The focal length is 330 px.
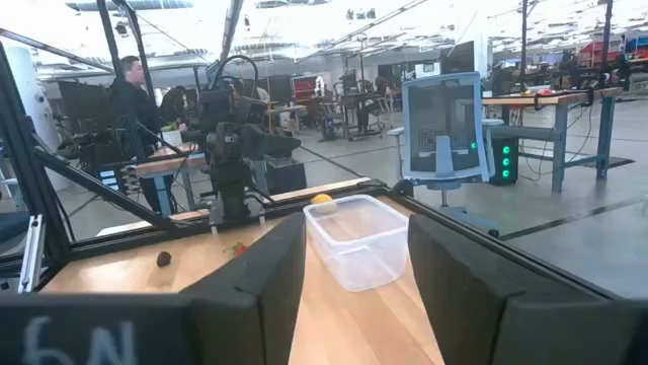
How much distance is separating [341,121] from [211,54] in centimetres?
217.8

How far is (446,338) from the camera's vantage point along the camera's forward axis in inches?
3.26

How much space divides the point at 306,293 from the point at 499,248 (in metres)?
0.301

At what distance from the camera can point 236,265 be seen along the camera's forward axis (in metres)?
0.070

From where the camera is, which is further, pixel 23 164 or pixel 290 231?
pixel 23 164

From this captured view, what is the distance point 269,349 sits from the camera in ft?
0.230

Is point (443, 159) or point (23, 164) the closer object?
point (23, 164)

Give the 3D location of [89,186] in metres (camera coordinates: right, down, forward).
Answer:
(-0.487, 0.013, 0.675)

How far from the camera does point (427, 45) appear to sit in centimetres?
503.2

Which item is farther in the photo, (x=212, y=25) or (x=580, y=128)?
(x=212, y=25)

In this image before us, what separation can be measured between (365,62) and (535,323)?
5453 mm

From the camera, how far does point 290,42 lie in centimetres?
494.5

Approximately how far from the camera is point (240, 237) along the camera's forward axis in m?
0.703

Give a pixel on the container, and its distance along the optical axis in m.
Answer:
(360, 241), 0.430 m

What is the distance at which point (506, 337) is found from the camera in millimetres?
61

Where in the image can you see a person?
(129,96)

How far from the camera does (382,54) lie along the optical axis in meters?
5.119

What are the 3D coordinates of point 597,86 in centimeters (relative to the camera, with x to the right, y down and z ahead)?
(260.2, -87.8, 305.8)

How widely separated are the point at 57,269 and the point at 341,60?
4988 mm
